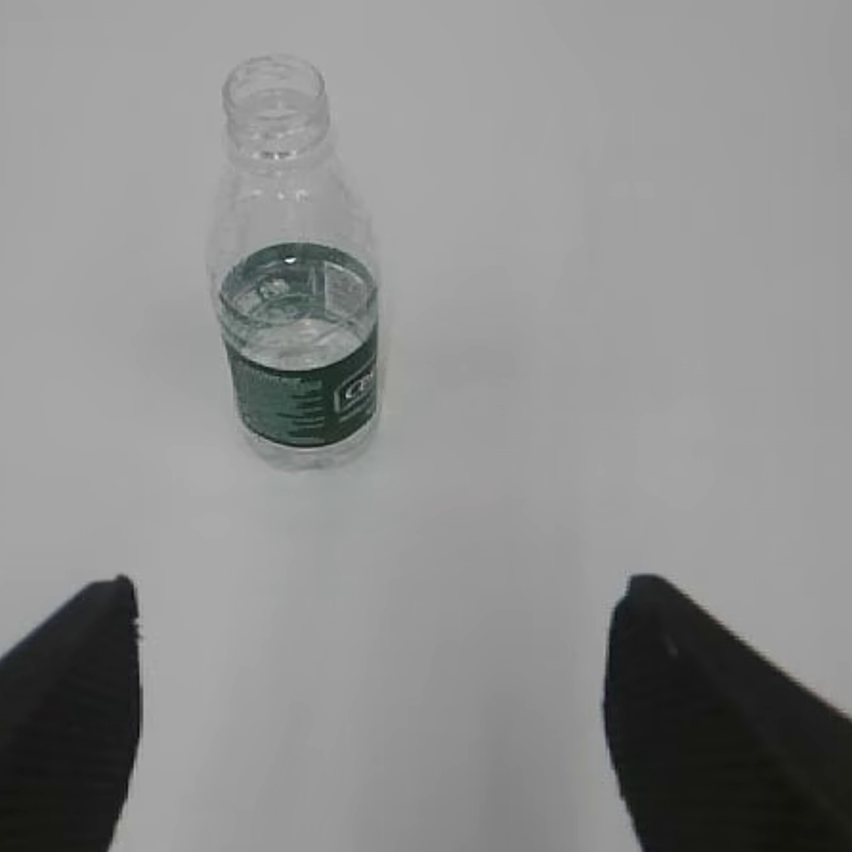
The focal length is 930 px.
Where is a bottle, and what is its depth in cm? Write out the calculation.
Position in the image: (289, 247)
Edges: (209, 274), (373, 250)
Size in the image = √((373 − 209)² + (274 − 250)²) = 166 px
True size ≈ 5.6 cm
Distance = focal length × true size / size in the image = 930 × 5.6 / 166 = 31.4 cm
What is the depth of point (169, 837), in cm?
31.9
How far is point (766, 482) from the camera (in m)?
0.39
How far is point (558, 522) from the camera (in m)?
0.38
